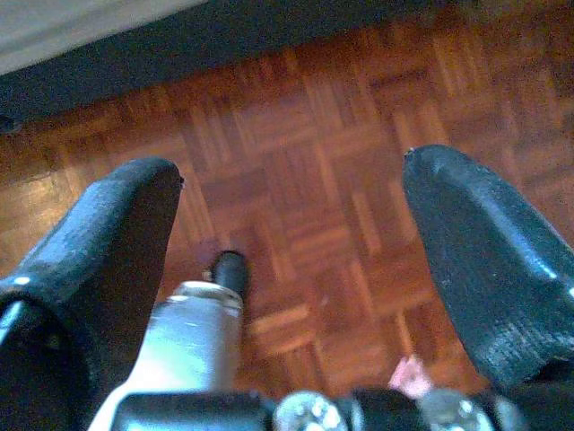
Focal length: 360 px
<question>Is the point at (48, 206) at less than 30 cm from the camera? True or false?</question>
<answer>False</answer>
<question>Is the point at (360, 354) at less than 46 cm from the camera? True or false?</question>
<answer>False</answer>
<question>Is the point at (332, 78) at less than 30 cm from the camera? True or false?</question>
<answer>False</answer>
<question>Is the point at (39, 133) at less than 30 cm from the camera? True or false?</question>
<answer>False</answer>
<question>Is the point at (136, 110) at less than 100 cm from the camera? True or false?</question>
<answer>True</answer>
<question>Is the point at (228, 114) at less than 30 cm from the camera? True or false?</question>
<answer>False</answer>
